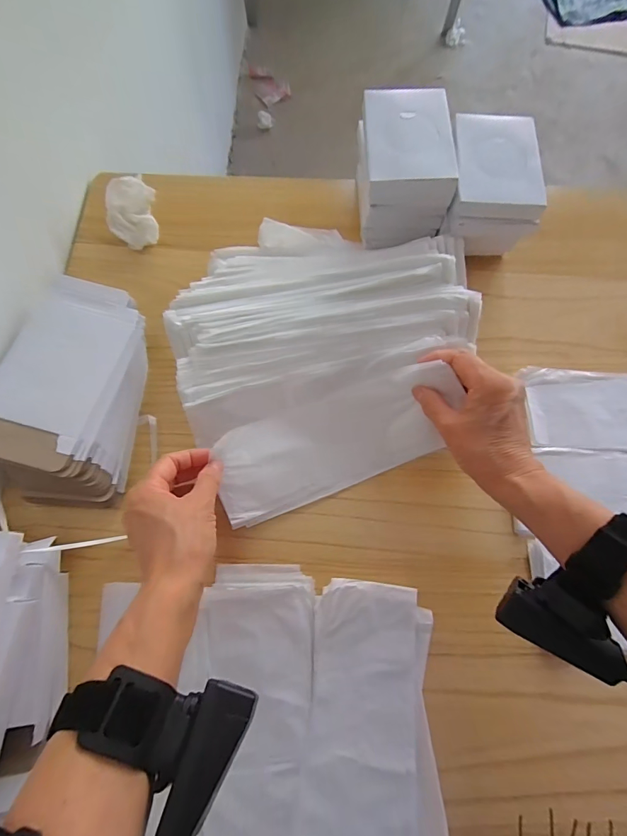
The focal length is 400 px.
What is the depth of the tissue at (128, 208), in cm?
46.8
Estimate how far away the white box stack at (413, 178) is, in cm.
43.2
